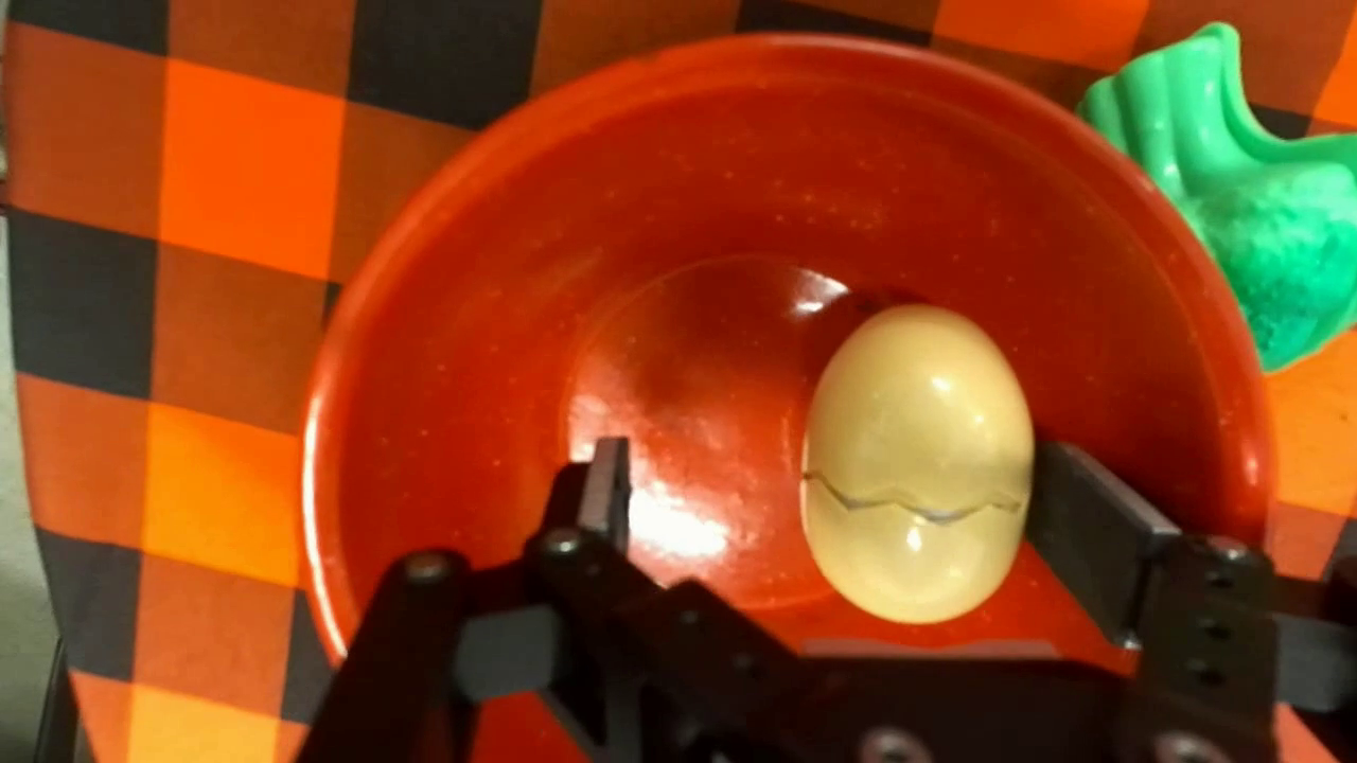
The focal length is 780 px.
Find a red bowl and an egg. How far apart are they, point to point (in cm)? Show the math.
Red bowl: pixel (770, 183), depth ≈ 14.7 cm
Egg: pixel (916, 457), depth ≈ 14.5 cm
Offset in the image plane ≈ 5.8 cm
Depth offset = 14.7 − 14.5 = 0.2 cm
Total distance = √(offset in the image plane² + depth offset²) = √(5.8² + 0.2²) = 5.8 cm
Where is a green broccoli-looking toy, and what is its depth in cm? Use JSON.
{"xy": [1259, 189], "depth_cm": 12.5}
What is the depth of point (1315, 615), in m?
0.111
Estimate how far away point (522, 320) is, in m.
0.163
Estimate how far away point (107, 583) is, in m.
0.206
